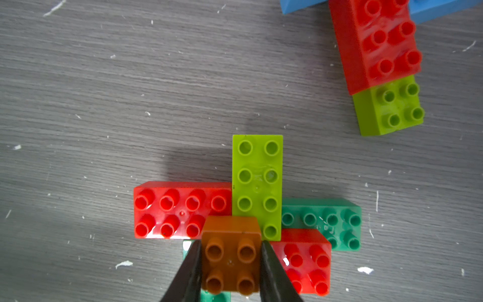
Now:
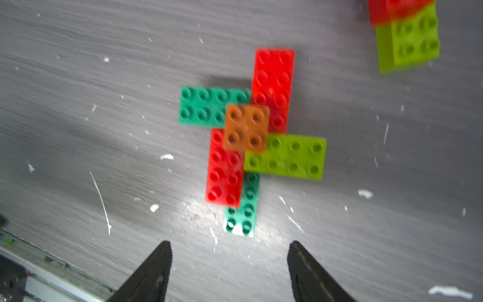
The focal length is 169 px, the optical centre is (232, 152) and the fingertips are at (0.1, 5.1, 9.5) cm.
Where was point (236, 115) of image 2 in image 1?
[216, 251]
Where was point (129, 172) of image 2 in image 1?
[73, 292]
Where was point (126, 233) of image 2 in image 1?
out of view
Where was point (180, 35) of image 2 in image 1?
[119, 108]
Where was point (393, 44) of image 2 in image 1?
[376, 113]
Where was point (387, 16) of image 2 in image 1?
[368, 86]
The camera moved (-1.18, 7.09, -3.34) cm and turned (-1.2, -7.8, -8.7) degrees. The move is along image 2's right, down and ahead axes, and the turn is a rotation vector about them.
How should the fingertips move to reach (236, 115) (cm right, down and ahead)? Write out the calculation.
In image 1: (216, 251)
Lens distortion: small
With the camera's turn undone = (216, 251) rotated by (1.2, 7.8, 8.7) degrees = (225, 244)
Disparity in y = 244 − 115 = 129 px
Pixels from centre = 244 − 152 = 92 px
Depth = (focal length × move down − pixels from centre × move ahead) ÷ disparity = (169 × 7.09 − 92 × (-3.34)) ÷ 129 = (1198.21 − (-307.28)) ÷ 129 = 1505.49 ÷ 129 = 11.7 cm
Right of the camera ≈ 0.3 cm
Down from the camera ≈ -2.4 cm
From the fingertips = (right, down, depth) − fingertips = (0.3, -2.4, 11.7) − (0.1, 5.1, 9.5) = (0.2, -7.5, 2.2) cm
Between the fingers? no
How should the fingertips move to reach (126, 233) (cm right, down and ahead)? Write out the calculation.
In image 1: out of view, so can't triangulate
Depth ≈ 21.6 cm
Right of the camera ≈ -13.6 cm
Down from the camera ≈ 9.7 cm
From the fingertips = (right, down, depth) − fingertips = (-13.6, 9.7, 21.6) − (0.1, 5.1, 9.5) = (-13.7, 4.6, 12.1) cm
Between the fingers? no
